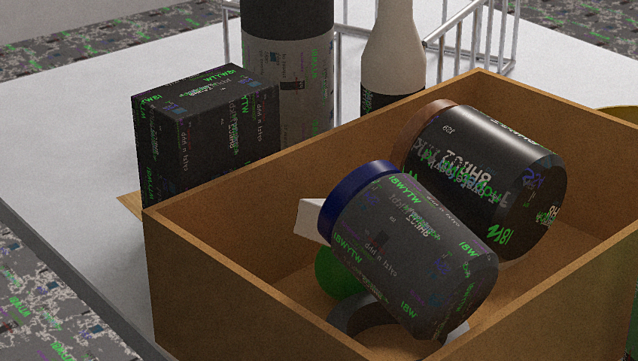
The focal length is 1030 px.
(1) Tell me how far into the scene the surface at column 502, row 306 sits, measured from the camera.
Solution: 33.0 in
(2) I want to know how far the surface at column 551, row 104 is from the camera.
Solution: 35.9 in
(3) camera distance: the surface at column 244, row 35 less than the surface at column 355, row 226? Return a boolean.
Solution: false
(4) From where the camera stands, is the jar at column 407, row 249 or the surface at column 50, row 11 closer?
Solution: the jar at column 407, row 249
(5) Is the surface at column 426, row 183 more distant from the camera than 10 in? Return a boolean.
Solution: true
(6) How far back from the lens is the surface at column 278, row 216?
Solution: 33.2 in
